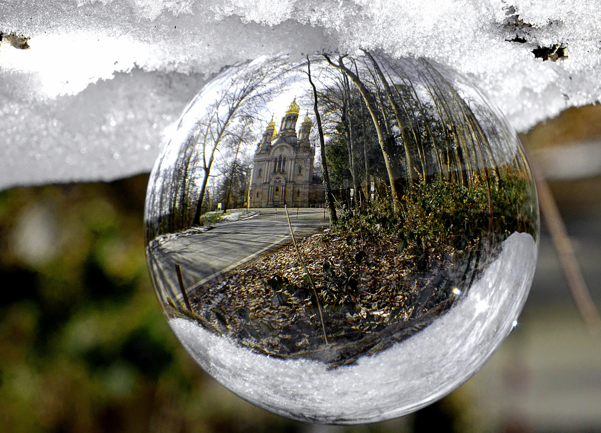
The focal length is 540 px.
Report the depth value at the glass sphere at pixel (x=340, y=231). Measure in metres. 0.103 metres
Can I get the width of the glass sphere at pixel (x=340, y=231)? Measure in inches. 3.1 inches
